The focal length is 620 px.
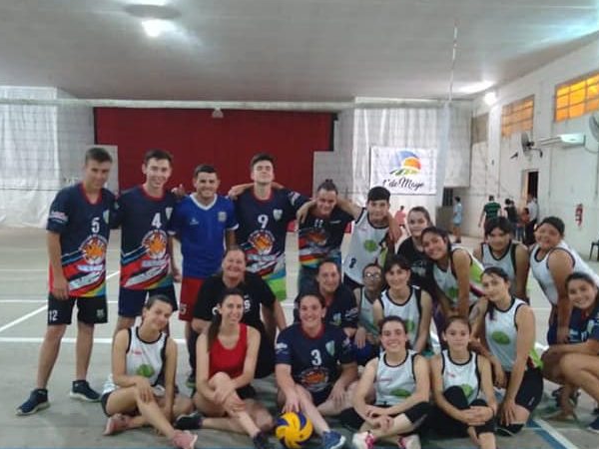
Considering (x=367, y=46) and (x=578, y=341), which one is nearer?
(x=578, y=341)

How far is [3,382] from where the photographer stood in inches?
173

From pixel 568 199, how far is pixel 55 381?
14.1m

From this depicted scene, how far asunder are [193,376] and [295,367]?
3.34 feet

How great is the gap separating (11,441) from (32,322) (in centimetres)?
326

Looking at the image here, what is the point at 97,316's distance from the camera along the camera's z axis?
13.1 feet

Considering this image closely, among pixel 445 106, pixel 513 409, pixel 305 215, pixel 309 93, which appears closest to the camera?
pixel 513 409

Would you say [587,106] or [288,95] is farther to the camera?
[288,95]

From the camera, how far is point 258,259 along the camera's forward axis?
4428mm

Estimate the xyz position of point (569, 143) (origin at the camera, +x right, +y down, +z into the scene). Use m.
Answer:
(6.54, -1.96, 15.06)

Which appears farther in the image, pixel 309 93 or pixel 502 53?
pixel 309 93

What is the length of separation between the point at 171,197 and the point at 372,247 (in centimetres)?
148

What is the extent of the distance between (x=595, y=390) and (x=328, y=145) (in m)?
19.7

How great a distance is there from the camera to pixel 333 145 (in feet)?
74.7

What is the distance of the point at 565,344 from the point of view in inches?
151

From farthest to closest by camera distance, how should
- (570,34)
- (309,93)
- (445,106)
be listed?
(309,93) → (570,34) → (445,106)

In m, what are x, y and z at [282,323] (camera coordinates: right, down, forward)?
(-0.12, 0.68, 4.18)

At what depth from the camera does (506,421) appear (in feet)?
11.4

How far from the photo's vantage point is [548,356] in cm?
379

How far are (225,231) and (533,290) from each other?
6.21 meters

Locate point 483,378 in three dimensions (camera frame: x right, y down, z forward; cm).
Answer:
(103, 86, 341)

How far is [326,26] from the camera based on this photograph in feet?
43.5

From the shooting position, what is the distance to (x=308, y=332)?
369cm
